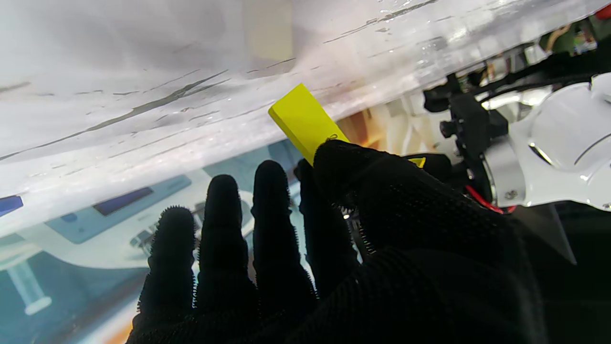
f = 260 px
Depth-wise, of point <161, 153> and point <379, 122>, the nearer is point <161, 153>.
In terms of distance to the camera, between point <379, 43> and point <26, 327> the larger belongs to point <26, 327>.
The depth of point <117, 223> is 61.6 cm.
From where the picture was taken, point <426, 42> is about 17.0 cm away.
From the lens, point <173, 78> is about 7.8 cm away.
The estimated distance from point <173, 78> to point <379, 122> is 161.3 cm.
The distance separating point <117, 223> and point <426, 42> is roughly 71.0 cm.
